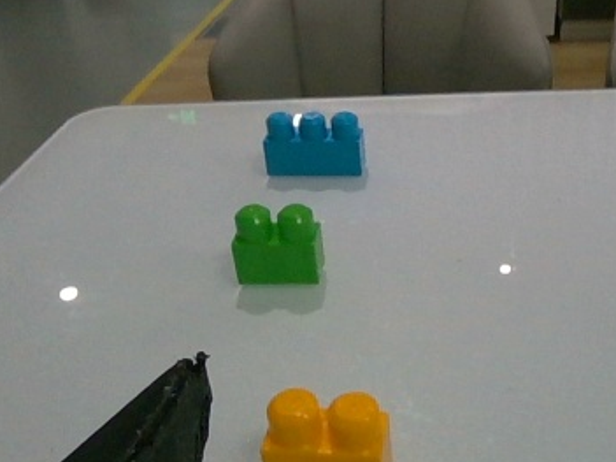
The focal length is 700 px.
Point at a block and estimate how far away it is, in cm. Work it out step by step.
Position in the image: (323, 454)
Endpoints: (264, 441), (390, 450)
Span in pixels = √((390 - 264)² + (450 - 441)²) = 126 px
Real span ≈ 6.5 cm
Depth = focal length · real span / span in pixels = 700 · 6.5 / 126 = 36.1 cm
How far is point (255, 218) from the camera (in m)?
0.520
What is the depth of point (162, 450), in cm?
8.4
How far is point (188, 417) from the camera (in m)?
0.093
